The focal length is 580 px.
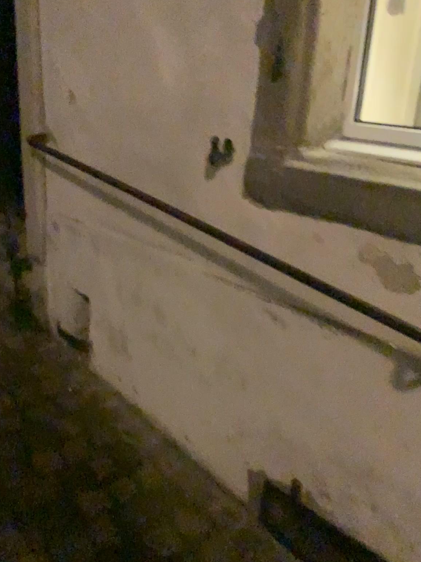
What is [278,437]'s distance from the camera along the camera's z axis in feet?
5.05

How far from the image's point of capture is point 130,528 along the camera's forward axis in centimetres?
156

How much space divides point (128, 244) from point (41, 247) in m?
0.61

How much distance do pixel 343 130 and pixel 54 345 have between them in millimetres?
1400

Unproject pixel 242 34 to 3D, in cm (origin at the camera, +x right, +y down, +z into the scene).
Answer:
(8, -59, 142)

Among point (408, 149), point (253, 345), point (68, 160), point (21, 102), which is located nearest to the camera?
point (408, 149)

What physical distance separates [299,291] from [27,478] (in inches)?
37.4

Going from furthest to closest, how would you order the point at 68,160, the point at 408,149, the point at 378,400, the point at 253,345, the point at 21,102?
the point at 21,102 → the point at 68,160 → the point at 253,345 → the point at 408,149 → the point at 378,400

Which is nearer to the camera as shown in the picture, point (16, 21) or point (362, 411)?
point (362, 411)

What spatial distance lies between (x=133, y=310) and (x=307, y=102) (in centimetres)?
89

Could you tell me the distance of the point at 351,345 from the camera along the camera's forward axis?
52.0 inches

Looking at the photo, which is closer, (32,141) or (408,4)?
(408,4)

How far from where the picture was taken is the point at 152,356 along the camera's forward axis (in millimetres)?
1879

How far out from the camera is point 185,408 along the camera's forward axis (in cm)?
180

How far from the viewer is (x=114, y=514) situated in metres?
1.59

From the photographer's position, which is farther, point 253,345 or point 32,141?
point 32,141

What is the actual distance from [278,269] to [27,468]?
947 millimetres

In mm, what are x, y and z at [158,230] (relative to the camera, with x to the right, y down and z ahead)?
(-158, -151, 1773)

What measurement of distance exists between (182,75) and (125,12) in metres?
0.30

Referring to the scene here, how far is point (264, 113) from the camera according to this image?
4.67 feet

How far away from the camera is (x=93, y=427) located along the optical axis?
6.23 feet

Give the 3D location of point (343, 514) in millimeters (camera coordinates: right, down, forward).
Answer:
(326, 571, 1423)

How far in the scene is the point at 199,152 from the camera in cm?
160
